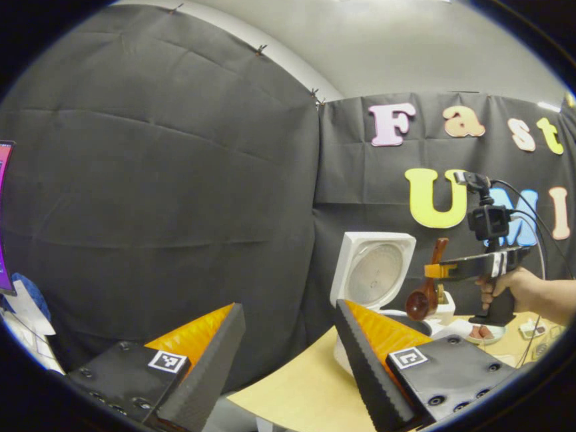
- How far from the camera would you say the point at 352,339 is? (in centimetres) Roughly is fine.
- Approx. 10 centimetres
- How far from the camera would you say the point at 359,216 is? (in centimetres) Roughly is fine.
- Approx. 112 centimetres
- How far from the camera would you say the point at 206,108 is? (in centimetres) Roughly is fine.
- Approx. 66 centimetres
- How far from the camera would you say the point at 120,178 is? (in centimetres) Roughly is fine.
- Approx. 44 centimetres
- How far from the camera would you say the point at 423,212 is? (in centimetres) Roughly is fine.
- Approx. 90 centimetres
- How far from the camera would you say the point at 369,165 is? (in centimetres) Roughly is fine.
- Approx. 113 centimetres
